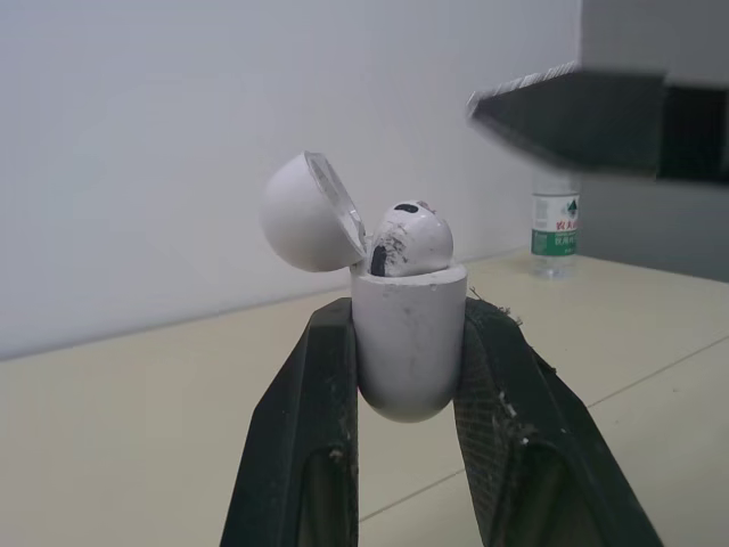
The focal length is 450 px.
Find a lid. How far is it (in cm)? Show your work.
Location: (304, 211)
Edge pixels: (280, 168), (336, 269)
Span in pixels = sqrt((336 - 280)^2 + (269 - 168)^2) = 115 px
Actual span: about 2.0 cm
Distance from the camera = focal length * actual span / span in pixels = 450 * 2.0 / 115 = 7.8 cm
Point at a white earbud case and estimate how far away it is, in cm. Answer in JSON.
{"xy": [408, 331], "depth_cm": 7.4}
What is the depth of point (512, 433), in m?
0.061
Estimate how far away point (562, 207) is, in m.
0.659
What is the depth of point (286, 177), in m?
0.075
